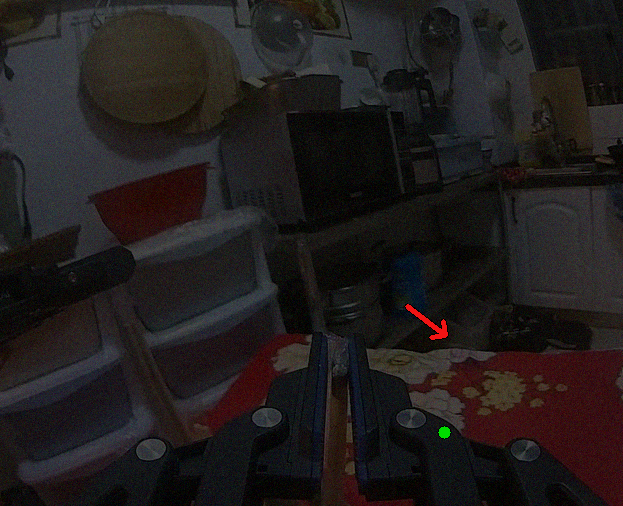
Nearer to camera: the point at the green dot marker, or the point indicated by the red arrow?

The point at the green dot marker.

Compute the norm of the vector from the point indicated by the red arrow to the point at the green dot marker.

~1.326 m.

